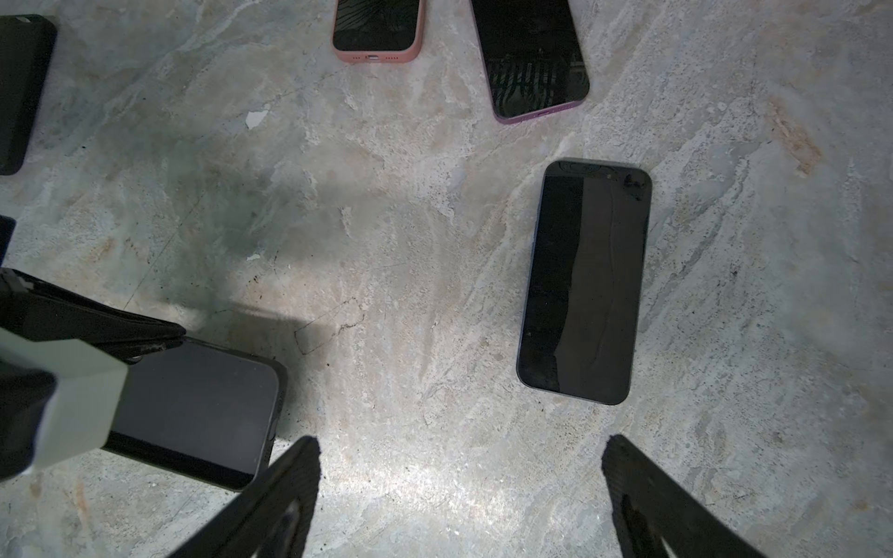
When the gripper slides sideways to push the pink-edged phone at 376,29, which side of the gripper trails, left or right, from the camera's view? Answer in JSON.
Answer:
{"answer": "right"}
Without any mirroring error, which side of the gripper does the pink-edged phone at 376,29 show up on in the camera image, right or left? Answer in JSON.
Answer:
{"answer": "left"}
